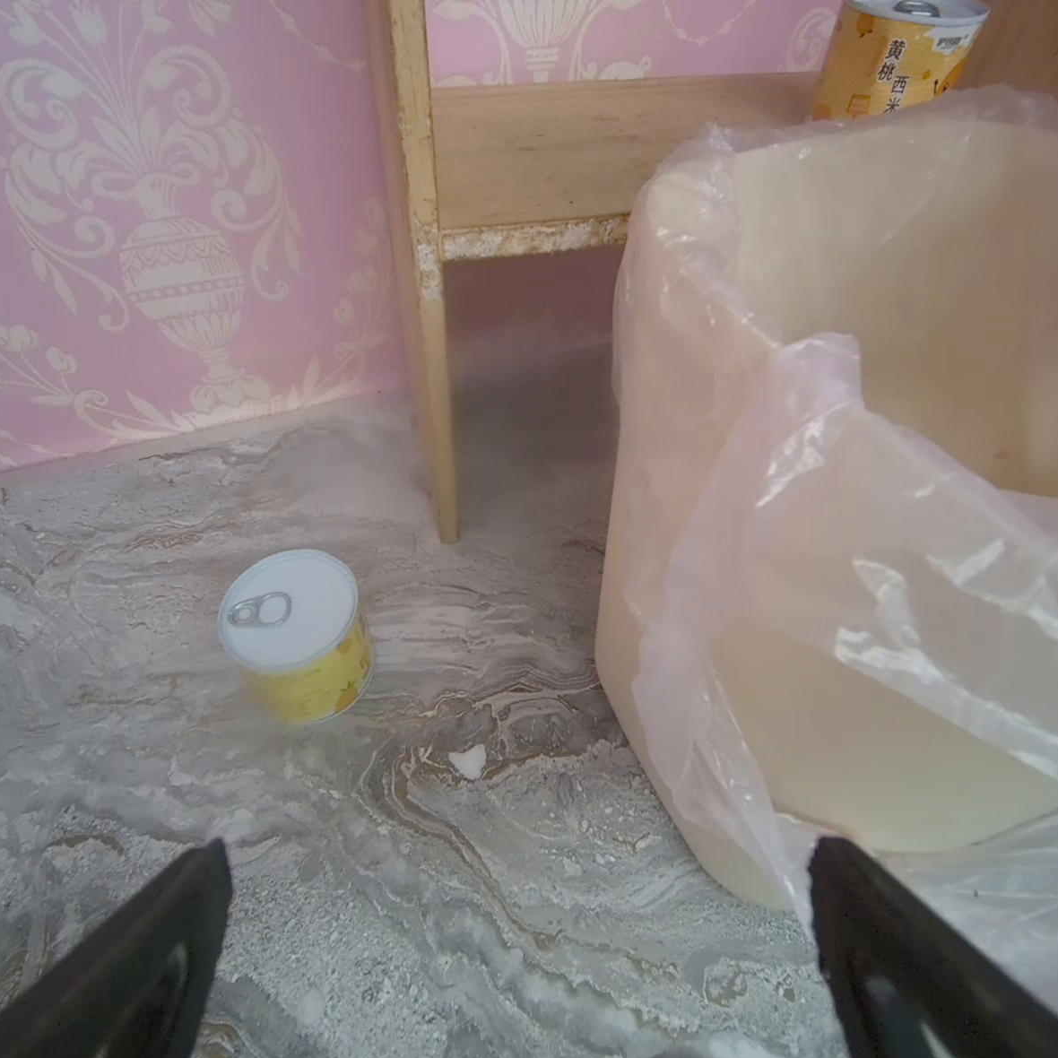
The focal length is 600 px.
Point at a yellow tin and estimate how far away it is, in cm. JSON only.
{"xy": [290, 625], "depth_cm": 32.8}
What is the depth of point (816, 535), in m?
0.117
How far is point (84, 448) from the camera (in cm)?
51.1
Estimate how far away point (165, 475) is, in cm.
47.8
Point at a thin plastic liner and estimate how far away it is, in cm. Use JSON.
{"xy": [881, 495], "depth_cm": 11.3}
